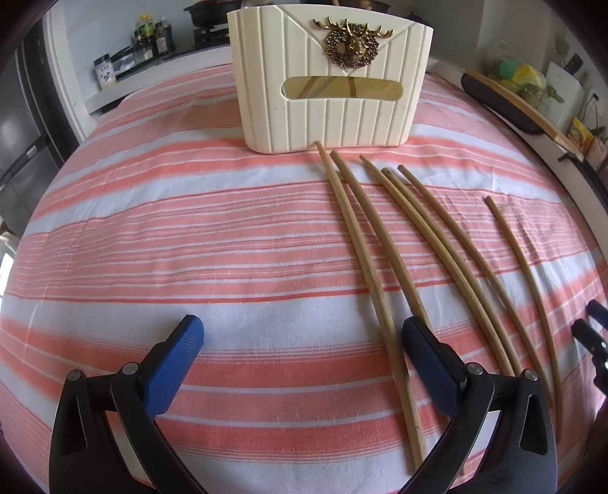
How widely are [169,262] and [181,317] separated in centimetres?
3.8

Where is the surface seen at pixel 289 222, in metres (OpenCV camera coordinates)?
(-0.008, -0.017, 0.142)

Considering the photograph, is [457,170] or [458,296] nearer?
[458,296]

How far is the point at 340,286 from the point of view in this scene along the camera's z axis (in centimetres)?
12.0

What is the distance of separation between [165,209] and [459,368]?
0.640 ft

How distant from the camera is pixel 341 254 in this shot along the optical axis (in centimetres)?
13.1

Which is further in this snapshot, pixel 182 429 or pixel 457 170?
pixel 457 170

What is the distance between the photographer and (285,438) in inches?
3.14

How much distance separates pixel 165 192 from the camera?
161 mm

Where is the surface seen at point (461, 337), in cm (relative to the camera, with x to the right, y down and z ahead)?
(8.9, 4.8, 10.2)

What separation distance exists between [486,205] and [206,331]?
0.761ft

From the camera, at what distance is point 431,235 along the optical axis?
13.4cm

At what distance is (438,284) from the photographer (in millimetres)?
120

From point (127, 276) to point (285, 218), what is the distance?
0.11 m

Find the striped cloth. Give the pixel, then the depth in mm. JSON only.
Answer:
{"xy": [190, 236], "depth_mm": 138}

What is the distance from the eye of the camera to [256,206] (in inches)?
5.93

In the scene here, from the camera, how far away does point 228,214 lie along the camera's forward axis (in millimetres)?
148

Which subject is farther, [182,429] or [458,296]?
[458,296]
